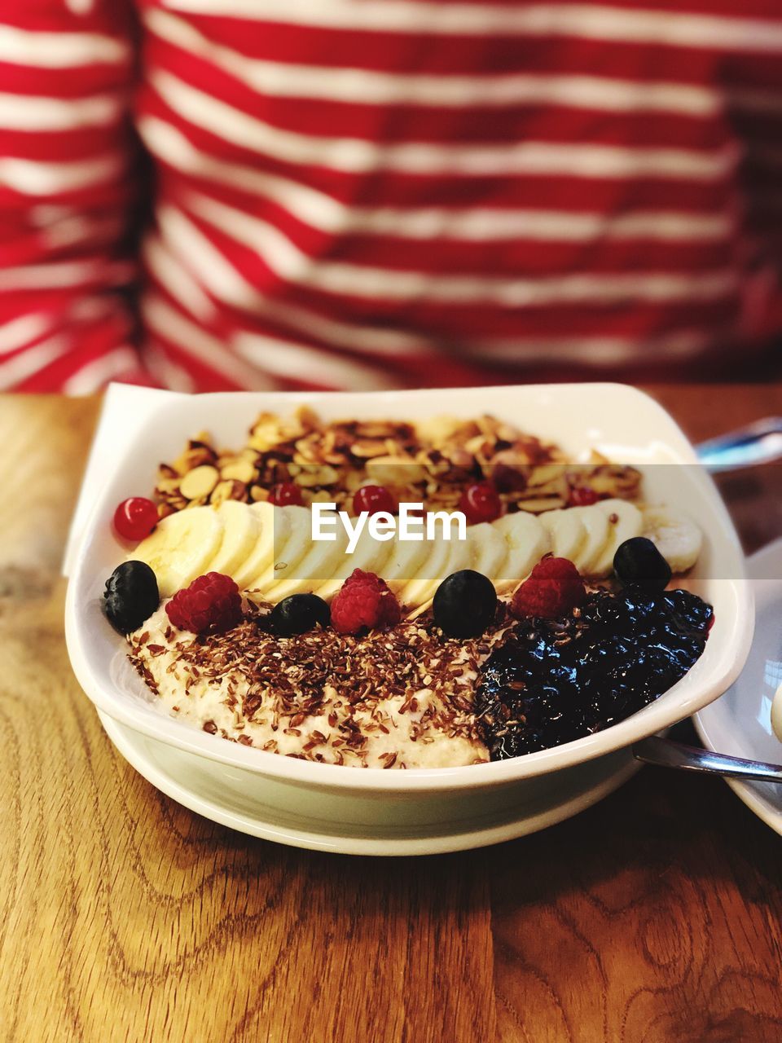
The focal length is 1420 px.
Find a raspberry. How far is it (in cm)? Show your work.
Location: (207, 605)
Opposite edges: (167, 614), (240, 596)
Span in the image = √((240 - 167)² + (614 - 596)²) = 75 px
Physical span ≈ 1.9 cm
Distance = focal length × physical span / span in the image = 1420 × 1.9 / 75 = 36.0 cm
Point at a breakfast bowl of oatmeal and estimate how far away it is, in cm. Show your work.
Location: (399, 604)
Opposite edges: (66, 619), (749, 593)
Span in the image = √((749 - 66)² + (619 - 593)²) = 683 px
Physical span ≈ 17.6 cm
Distance = focal length × physical span / span in the image = 1420 × 17.6 / 683 = 36.6 cm
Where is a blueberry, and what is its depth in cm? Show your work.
Location: (465, 604)
Opposite edges: (450, 636), (479, 573)
Span in the image = √((479 - 450)² + (636 - 573)²) = 69 px
Physical span ≈ 1.8 cm
Distance = focal length × physical span / span in the image = 1420 × 1.8 / 69 = 37.0 cm
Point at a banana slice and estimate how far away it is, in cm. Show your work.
Location: (263, 548)
Opposite edges: (252, 599), (275, 507)
Span in the image = √((275 - 252)² + (599 - 507)²) = 95 px
Physical span ≈ 2.5 cm
Distance = focal length × physical span / span in the image = 1420 × 2.5 / 95 = 37.4 cm
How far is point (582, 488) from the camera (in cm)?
42.2
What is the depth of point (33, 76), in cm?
50.1
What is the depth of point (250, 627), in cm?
36.5
